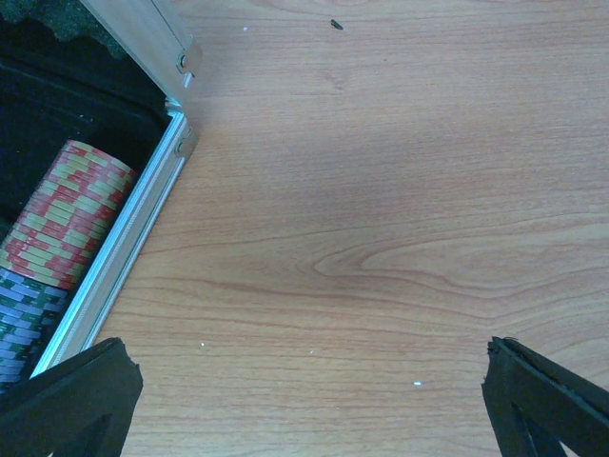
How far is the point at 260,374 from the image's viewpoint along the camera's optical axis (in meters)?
0.195

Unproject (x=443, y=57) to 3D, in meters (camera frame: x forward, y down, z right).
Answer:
(0.250, -0.115, 0.094)

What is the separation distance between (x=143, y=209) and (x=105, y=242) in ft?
0.086

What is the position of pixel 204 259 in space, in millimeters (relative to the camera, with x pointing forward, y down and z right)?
(213, 18, -58)

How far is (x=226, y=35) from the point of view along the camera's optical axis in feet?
0.845

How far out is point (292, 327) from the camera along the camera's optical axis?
202mm

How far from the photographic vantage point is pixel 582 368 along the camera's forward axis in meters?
0.194

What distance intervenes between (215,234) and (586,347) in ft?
0.696

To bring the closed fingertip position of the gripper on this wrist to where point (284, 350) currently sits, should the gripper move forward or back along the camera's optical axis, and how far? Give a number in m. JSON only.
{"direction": "forward", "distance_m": 0.103}

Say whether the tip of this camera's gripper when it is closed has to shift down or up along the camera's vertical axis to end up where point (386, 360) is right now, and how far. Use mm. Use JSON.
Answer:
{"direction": "down", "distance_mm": 36}

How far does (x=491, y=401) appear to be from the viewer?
0.301 feet

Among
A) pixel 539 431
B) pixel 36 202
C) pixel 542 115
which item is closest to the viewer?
pixel 539 431

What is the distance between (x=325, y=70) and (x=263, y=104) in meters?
0.048

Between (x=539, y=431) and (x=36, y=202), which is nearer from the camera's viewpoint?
(x=539, y=431)

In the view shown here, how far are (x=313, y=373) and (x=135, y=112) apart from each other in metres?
0.167

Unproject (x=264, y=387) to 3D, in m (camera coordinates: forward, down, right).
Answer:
(0.194, 0.083, -0.021)

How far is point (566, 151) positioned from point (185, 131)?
232mm

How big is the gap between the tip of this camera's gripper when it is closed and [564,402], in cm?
5.4

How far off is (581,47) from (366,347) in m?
0.249

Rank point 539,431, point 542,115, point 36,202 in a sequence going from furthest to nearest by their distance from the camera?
1. point 542,115
2. point 36,202
3. point 539,431

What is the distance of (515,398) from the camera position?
0.266ft

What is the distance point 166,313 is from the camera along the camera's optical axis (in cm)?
20.5

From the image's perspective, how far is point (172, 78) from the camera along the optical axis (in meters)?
0.181

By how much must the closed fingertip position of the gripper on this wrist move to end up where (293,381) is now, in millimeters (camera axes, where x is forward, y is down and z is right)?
(99, 46, -7)

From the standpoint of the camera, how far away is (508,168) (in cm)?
22.7

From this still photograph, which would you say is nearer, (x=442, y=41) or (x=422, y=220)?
(x=422, y=220)

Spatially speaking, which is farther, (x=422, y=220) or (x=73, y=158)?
(x=422, y=220)
